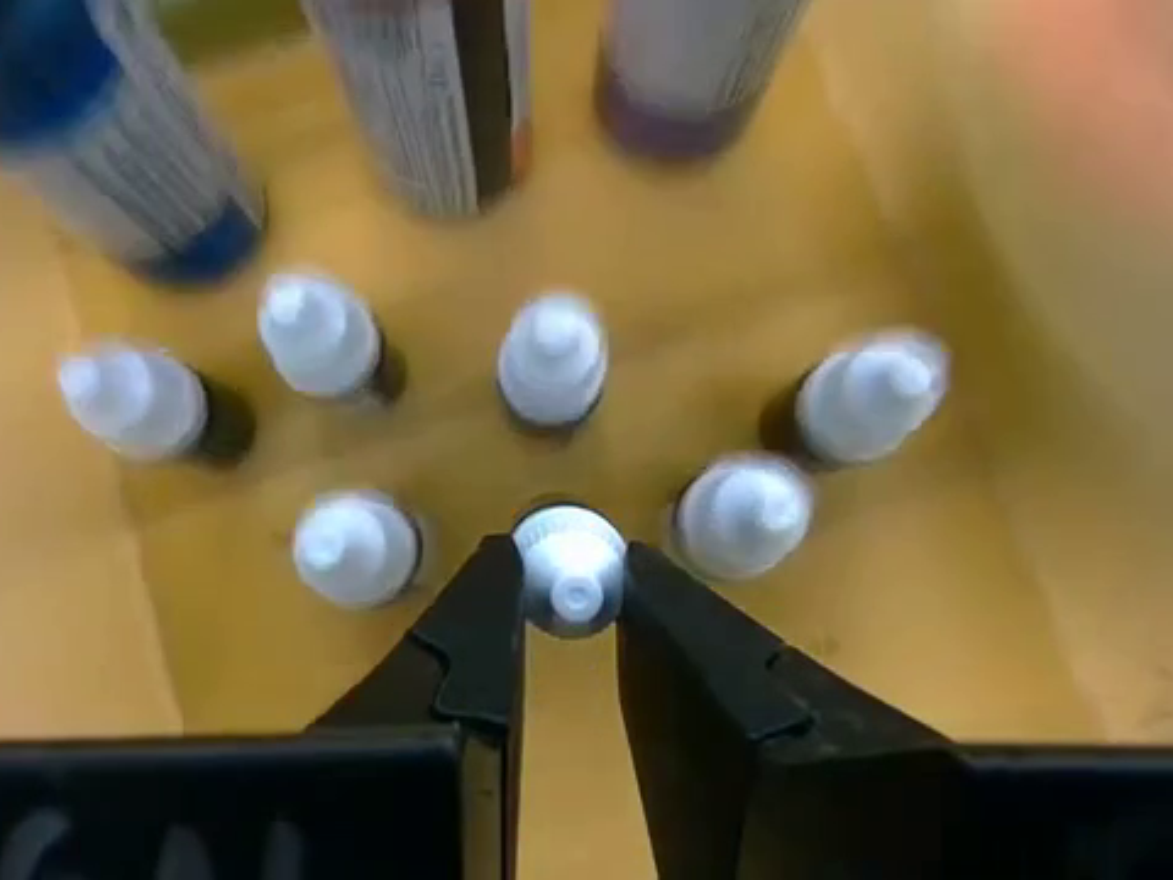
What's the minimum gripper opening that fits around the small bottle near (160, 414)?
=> 1.8 centimetres.
